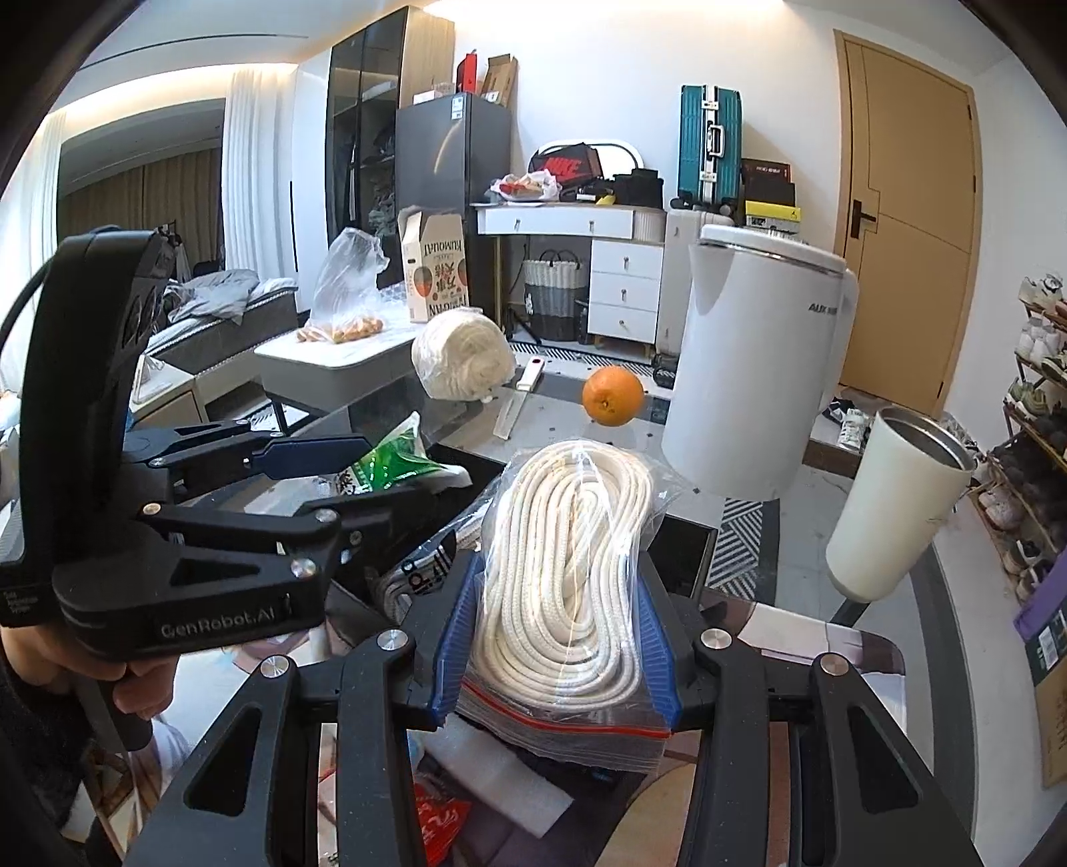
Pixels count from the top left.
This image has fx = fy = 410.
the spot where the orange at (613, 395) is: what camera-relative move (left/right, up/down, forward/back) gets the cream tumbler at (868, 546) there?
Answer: Left by 15.3 centimetres, up by 12.3 centimetres, forward by 19.0 centimetres
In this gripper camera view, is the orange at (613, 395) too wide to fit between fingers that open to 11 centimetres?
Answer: No
